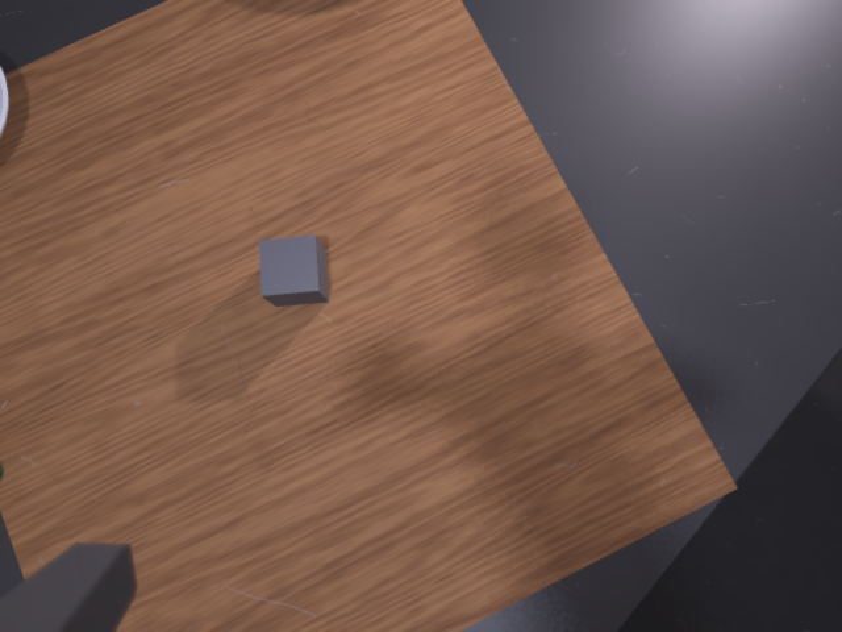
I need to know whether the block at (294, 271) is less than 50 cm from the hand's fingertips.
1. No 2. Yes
2. Yes
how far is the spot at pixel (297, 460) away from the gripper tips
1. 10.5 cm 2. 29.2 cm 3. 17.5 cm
2. 29.2 cm
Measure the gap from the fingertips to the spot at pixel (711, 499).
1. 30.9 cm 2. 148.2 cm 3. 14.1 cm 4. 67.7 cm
1. 30.9 cm
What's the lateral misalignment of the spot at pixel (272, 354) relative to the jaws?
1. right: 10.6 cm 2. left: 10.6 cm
2. left: 10.6 cm
